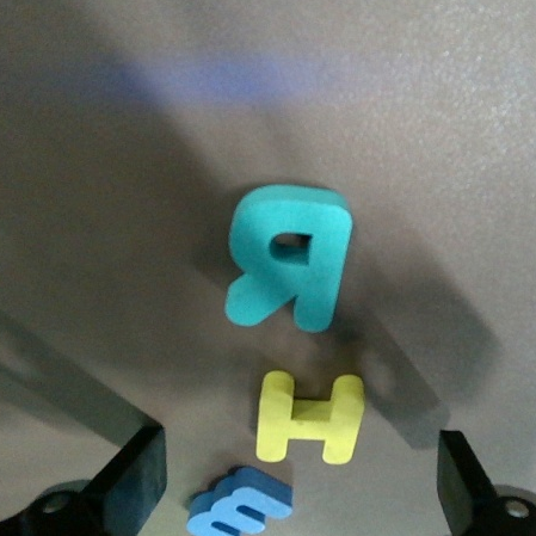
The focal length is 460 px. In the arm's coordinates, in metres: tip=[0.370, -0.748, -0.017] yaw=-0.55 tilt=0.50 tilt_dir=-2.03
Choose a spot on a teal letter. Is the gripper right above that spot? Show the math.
Teal letter: at (282, 272)
Going straight down, the gripper lands at: (303, 452)
Offset right in the image ≈ 0.000 m
Offset up in the image ≈ 0.087 m
Image right, in the arm's axes = (cos(yaw), sin(yaw)) = (cos(-0.55), sin(-0.55)) = (0.853, -0.523)
Image up, in the arm's axes = (-sin(yaw), cos(yaw)) = (0.523, 0.853)
Move = offset right × image right + offset up × image up = 0.000 × (0.853, -0.523) + 0.087 × (0.523, 0.853) = (0.046, 0.074) m
Goal = tip + move = (0.370, -0.748) + (0.046, 0.074) = (0.416, -0.674) m
Distance to move = √(0.046² + 0.074²) = 0.087 m
Lined up (within 0.02 m)? 0.087 ≥ 0.02, so no
